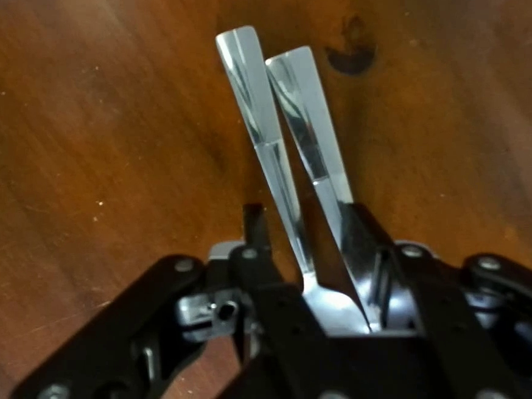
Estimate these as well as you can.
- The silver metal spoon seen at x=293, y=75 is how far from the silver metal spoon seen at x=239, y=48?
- The silver metal spoon seen at x=239, y=48 and the silver metal spoon seen at x=293, y=75 are 23mm apart.
